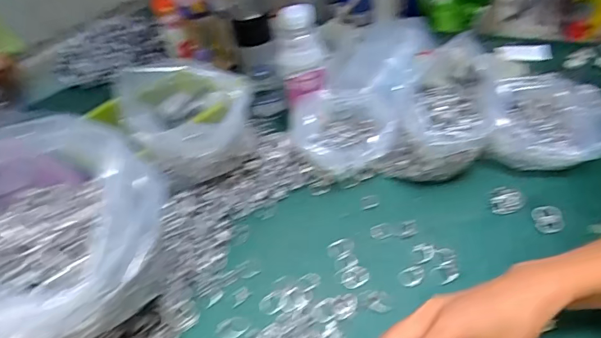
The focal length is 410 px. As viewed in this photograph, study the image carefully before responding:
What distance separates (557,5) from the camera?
147.9 cm

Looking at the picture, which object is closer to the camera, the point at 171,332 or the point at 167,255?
the point at 171,332

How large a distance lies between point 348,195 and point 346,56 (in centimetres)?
35.1

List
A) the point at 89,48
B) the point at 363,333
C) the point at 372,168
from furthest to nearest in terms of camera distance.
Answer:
1. the point at 89,48
2. the point at 372,168
3. the point at 363,333

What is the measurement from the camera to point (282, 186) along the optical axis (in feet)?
1.925

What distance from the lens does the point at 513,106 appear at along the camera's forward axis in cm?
57.9

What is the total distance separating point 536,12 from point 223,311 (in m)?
1.630

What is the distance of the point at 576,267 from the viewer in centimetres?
31.5

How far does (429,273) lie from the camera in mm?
454

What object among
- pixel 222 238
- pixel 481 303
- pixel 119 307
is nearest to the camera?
pixel 481 303

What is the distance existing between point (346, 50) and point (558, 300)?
614mm

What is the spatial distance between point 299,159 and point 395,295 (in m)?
0.242

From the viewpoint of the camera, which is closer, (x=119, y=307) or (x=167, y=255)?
(x=119, y=307)

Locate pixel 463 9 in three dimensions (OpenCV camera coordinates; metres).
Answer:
(0.629, -0.616, 1.602)

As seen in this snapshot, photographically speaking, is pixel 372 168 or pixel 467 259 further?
pixel 372 168

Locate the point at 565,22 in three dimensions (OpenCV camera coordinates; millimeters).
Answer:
(957, -529, 1497)

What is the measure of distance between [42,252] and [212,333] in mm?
190

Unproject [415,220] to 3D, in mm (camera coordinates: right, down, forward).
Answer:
(140, 63, 503)

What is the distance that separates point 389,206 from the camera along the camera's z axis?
53.6 cm

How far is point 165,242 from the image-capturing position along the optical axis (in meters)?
0.492

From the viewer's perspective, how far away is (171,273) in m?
0.467

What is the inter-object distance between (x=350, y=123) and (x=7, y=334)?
47.4cm

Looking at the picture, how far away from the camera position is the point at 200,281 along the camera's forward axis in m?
0.479
